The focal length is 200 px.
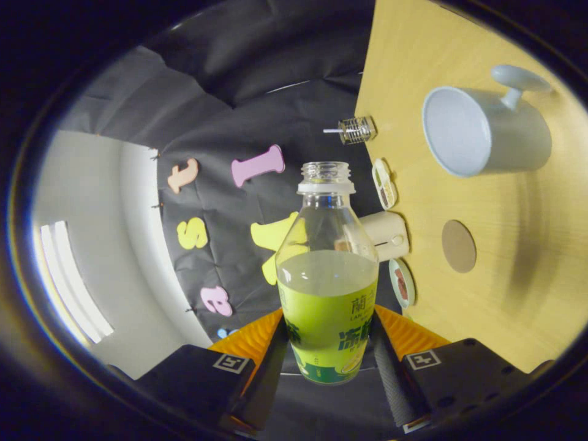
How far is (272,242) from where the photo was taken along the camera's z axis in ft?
2.948

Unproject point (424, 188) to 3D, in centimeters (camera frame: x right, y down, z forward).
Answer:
(24.4, -7.3, 31.1)

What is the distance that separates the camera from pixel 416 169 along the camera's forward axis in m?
0.325

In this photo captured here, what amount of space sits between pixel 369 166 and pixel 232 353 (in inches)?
32.20

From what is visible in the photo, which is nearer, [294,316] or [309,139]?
[294,316]

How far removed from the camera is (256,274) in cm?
93.7

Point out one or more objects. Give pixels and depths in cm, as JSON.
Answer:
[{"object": "juice bottle", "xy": [327, 287], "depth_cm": 8.9}]

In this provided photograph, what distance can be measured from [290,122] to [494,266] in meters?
0.956

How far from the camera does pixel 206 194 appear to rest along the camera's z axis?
38.08 inches

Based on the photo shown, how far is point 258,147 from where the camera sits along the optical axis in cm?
88.2

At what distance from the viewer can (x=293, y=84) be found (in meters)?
0.780

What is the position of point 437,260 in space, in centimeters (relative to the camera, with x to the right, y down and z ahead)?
(27.8, 9.0, 30.5)

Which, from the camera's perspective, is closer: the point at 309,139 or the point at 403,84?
the point at 403,84

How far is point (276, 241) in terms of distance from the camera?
89.2 centimetres

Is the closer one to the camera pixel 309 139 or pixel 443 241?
pixel 443 241

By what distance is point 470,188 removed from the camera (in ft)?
0.582

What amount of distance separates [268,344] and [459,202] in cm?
30.3

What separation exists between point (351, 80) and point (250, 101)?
545mm
